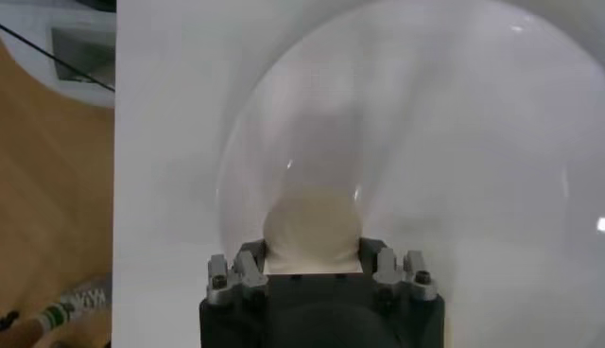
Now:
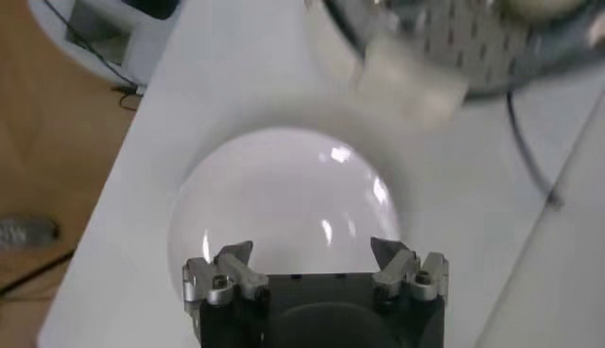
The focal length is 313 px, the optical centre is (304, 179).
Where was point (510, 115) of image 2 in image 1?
out of view
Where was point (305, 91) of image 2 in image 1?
out of view
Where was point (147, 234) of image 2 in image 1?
[199, 265]
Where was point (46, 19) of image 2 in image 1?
[34, 64]
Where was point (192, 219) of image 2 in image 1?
[255, 220]
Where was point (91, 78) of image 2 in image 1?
[105, 116]
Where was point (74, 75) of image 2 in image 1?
[88, 119]
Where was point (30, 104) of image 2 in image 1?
[61, 164]
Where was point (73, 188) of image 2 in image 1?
hidden
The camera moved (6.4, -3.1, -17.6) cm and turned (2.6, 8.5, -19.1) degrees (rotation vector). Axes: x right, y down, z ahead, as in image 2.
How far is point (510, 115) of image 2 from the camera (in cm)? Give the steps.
Match in image 1: out of view, so can't triangulate
Depth ≈ 45.5 cm
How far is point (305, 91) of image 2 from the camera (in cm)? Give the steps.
Match in image 1: out of view, so can't triangulate
Depth ≈ 42.9 cm
